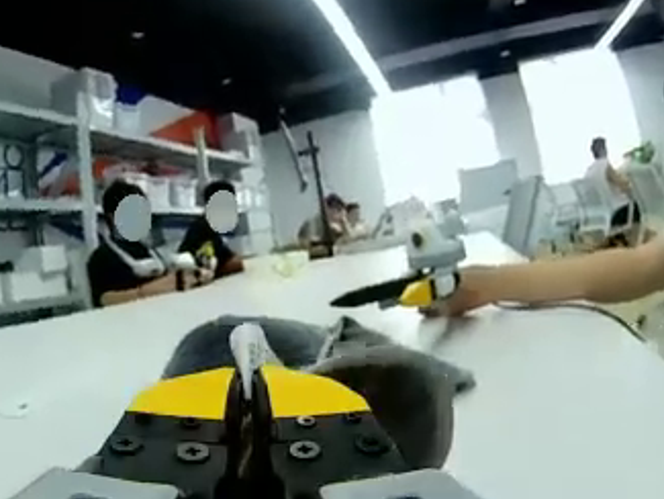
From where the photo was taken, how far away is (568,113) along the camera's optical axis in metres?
5.26

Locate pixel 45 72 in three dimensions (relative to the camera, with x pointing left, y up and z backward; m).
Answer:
(2.291, 1.392, -2.734)

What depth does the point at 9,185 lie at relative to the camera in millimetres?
2381

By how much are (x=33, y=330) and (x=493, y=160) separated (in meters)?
5.88

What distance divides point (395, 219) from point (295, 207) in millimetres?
2484

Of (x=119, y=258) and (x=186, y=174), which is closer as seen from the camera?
(x=119, y=258)

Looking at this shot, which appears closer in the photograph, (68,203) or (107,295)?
(107,295)

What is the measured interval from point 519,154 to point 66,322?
19.333 feet

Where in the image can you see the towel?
[401, 393]

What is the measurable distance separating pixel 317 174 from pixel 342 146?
3823 mm

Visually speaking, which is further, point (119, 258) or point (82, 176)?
point (82, 176)

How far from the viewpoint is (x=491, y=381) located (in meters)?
0.35

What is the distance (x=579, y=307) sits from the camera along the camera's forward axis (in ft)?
1.57

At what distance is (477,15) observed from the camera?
160.31 inches

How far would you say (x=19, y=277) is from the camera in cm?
194.6

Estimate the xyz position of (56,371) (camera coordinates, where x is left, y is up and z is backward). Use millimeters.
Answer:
(376, -190, -510)

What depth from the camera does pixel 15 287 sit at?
190.8 centimetres

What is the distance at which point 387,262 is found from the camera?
1485 mm
